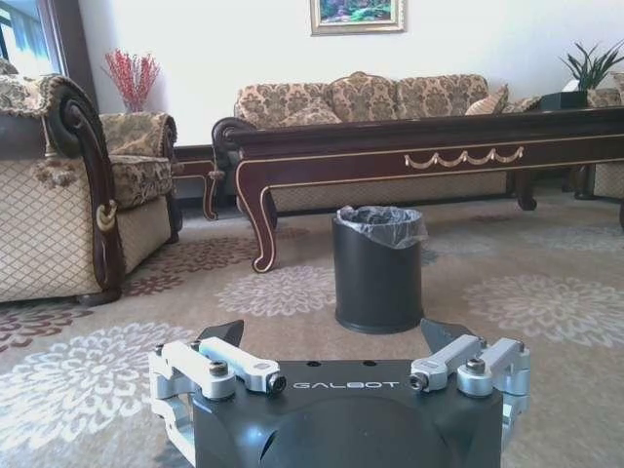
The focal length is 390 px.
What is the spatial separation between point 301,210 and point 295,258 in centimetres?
102.8

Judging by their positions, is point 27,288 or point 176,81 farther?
point 176,81

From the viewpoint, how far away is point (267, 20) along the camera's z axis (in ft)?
10.25

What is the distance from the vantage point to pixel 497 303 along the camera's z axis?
1017mm

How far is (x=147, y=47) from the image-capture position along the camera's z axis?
121.25 inches

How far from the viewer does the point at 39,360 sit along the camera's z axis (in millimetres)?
882

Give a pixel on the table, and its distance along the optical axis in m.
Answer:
(419,157), 1.394 m

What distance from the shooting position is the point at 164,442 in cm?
59.4

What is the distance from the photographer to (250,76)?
321.1cm

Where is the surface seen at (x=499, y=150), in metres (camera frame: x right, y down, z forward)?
(0.687, -0.331, 1.418)

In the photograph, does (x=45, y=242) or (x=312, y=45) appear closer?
(x=45, y=242)

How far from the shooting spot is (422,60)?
3319mm

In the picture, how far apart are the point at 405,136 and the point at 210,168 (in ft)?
5.07

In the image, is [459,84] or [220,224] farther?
[459,84]

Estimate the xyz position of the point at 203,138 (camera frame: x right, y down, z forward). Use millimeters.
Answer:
(-945, -862, 3272)

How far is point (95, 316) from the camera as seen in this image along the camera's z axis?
1.12m

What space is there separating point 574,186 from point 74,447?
2.88 m

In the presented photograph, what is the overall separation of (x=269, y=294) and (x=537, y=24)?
363.6 centimetres

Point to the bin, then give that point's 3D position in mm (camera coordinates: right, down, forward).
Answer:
[377, 274], at (143, 78, 867)
